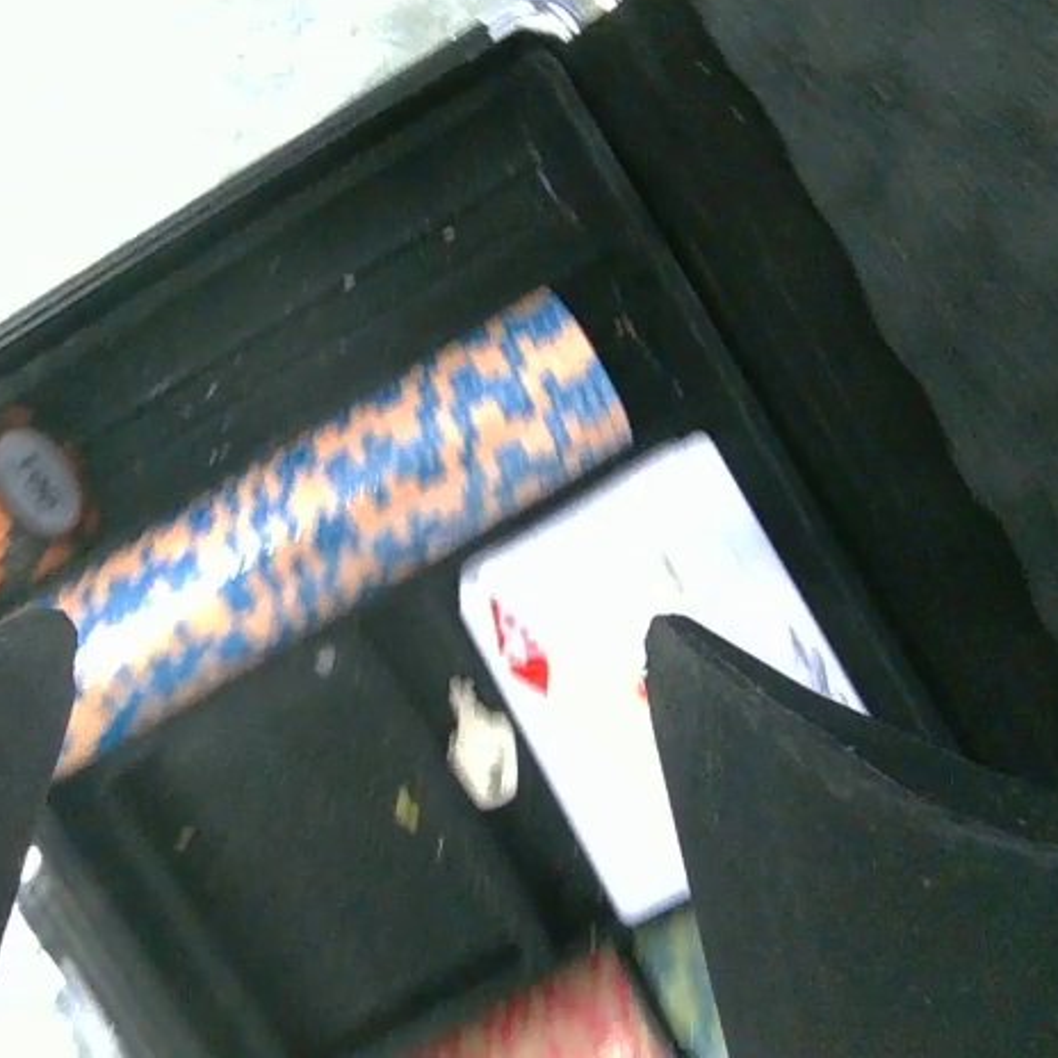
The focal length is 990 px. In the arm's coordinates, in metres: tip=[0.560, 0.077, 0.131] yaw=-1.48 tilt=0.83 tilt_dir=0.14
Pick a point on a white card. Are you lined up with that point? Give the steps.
White card: pixel (653, 550)
Spot straight below the gripper: (386, 578)
Offset right in the image ~ 0.062 m
Offset up in the image ~ 0.004 m
Image right, in the arm's axes = (cos(yaw), sin(yaw)) = (cos(-1.48), sin(-1.48)) = (0.091, -0.996)
Image up, in the arm's axes = (-sin(yaw), cos(yaw)) = (0.996, 0.091)
Move = offset right * image right + offset up * image up = 0.062 * (0.091, -0.996) + 0.004 * (0.996, 0.091) = (0.010, -0.061) m
Target = tip + move = (0.560, 0.077) + (0.010, -0.061) = (0.570, 0.016) m
Distance to move = sqrt(0.010**2 + (-0.061)**2) = 0.062 m
Lined up (within 0.02 m)? 0.062 >= 0.02, so no
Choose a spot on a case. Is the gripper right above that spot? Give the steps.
Case: pixel (290, 922)
Spot straight below the gripper: (386, 578)
Offset right in the image ~ -0.028 m
Offset up in the image ~ -0.096 m
Image right, in the arm's axes = (cos(yaw), sin(yaw)) = (cos(-1.48), sin(-1.48)) = (0.091, -0.996)
Image up, in the arm's axes = (-sin(yaw), cos(yaw)) = (0.996, 0.091)
Move = offset right * image right + offset up * image up = -0.028 * (0.091, -0.996) + (-0.096) * (0.996, 0.091) = (-0.098, 0.019) m
Target = tip + move = (0.560, 0.077) + (-0.098, 0.019) = (0.462, 0.096) m
Distance to move = sqrt((-0.098)**2 + 0.019**2) = 0.100 m
Lined up (within 0.02 m)? 0.100 >= 0.02, so no
